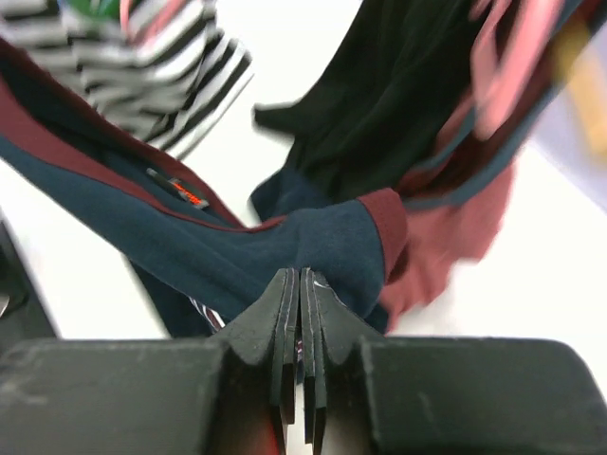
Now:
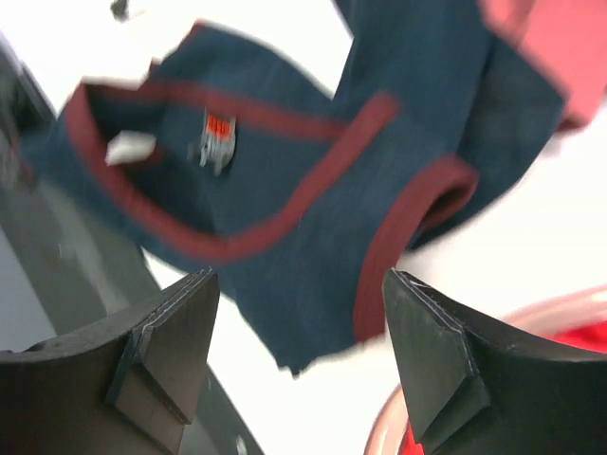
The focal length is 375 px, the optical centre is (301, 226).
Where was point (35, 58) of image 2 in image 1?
[18, 210]
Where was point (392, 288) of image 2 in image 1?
on the gripper
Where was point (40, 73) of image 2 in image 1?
[20, 222]
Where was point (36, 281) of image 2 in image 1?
out of view
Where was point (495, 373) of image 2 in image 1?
on the gripper
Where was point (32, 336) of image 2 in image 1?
out of view
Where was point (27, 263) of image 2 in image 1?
out of view
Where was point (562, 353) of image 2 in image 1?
on the gripper
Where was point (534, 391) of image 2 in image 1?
on the gripper
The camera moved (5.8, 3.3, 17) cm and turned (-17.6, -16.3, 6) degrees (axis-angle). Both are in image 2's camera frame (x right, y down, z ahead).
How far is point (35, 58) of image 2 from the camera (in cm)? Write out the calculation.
Match in image 1: (18, 210)
Lens distortion: small
Without the rotation = (18, 210) rotated by (17.6, 16.3, -6) degrees = (145, 123)
Parallax in x = 145 - 35 = 110 px
Pixels from centre = 145 - 301 = -156 px
Depth = (focal length * move right - pixels from centre * move ahead) / parallax = (375 * 5.8 - (-156) * 17) / 110 = (2175 - (-2652)) / 110 = 4827 / 110 = 43.9 cm
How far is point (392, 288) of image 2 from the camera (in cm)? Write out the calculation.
Match in image 1: it moves with the camera, so can't triangulate
Estimated depth: about 14.0 cm
